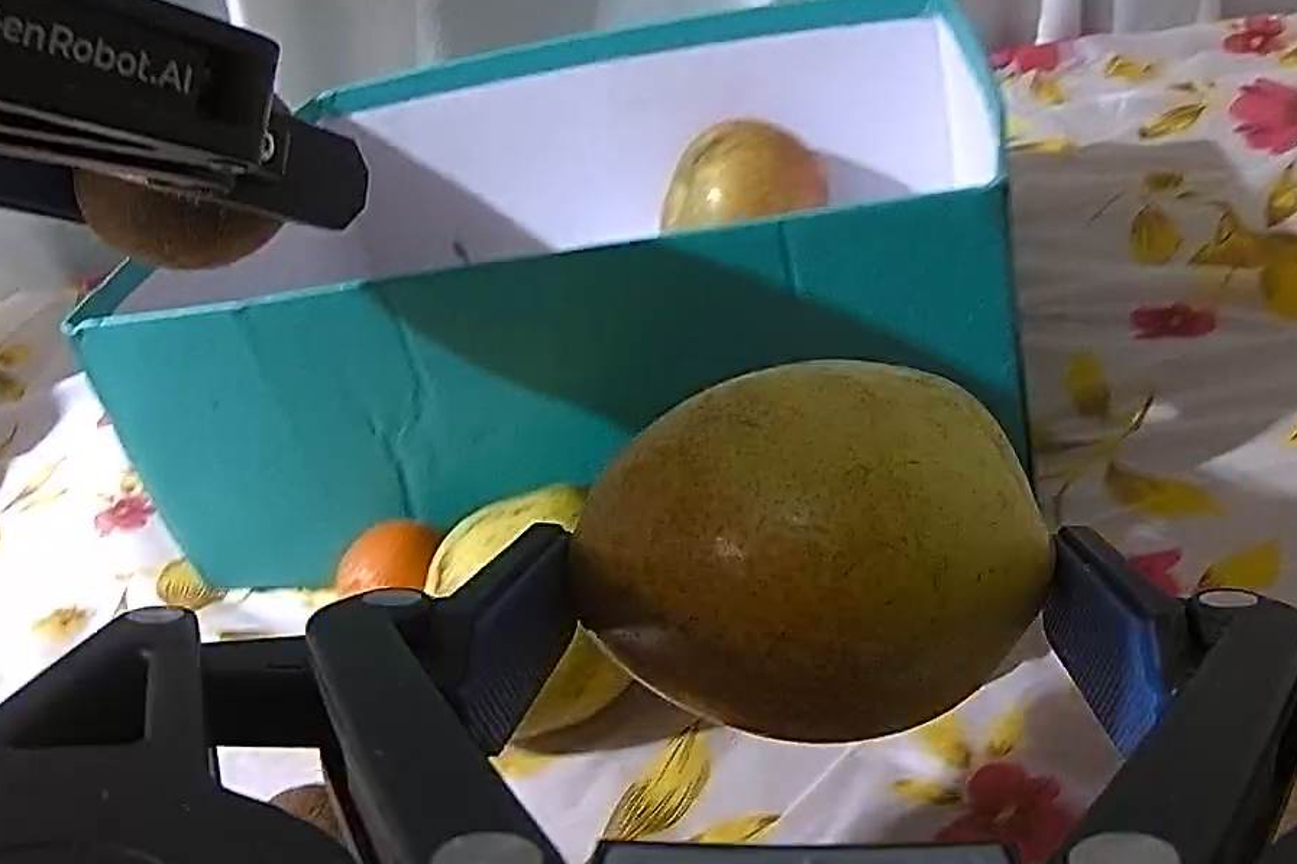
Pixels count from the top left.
If I flick the orange near (x=394, y=550) sideways toward whichever left-or-right border of the image is farthest, does it go left or right? right
If you read the photo like a line of Hebrew text, does the orange near (x=394, y=550) come after or before the middle? after
